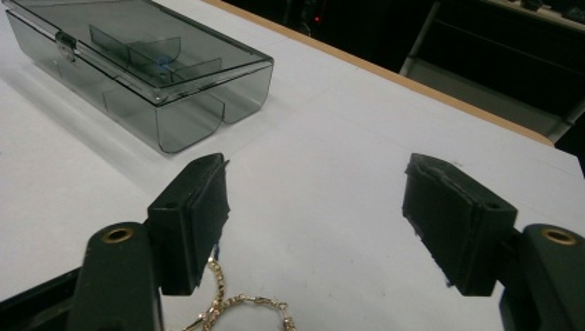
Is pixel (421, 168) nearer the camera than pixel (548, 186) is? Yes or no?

yes

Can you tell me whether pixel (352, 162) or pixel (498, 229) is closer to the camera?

pixel (498, 229)

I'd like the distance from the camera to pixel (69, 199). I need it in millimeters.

about 173 mm

